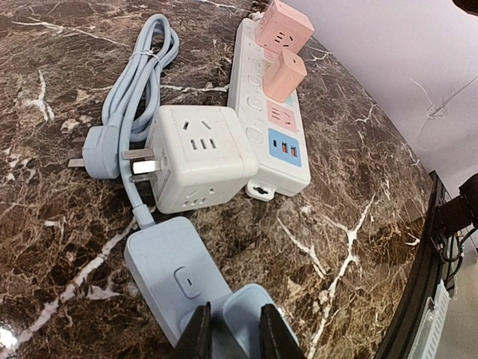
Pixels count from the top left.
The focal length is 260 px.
Input: In the camera image, is the blue power strip located at x=168, y=273 up or down from the white cube adapter located at x=198, y=157?
(A) up
(B) down
Output: (B) down
Input: left or right: which way does the blue power strip located at x=168, y=273 go to reach the prongs located at x=75, y=161?
(A) right
(B) left
Output: (B) left
Input: Is the plug located at x=101, y=153 to the left or right of the gripper in the image?
(A) right
(B) left
Output: (B) left
Input: Looking through the camera, how would the white cube adapter located at x=198, y=157 have to move, left/right, up/down and forward/back, to end up at the plug located at x=101, y=153?
(A) 6.3 cm right, then 0.4 cm up, then 0.3 cm forward
(B) 6.3 cm left, then 0.4 cm up, then 0.3 cm forward
Output: (B) 6.3 cm left, then 0.4 cm up, then 0.3 cm forward
Input: Based on this camera view, which vertical direction (up or down) moves the gripper toward the prongs located at x=75, y=161?
(A) down
(B) up
Output: (B) up
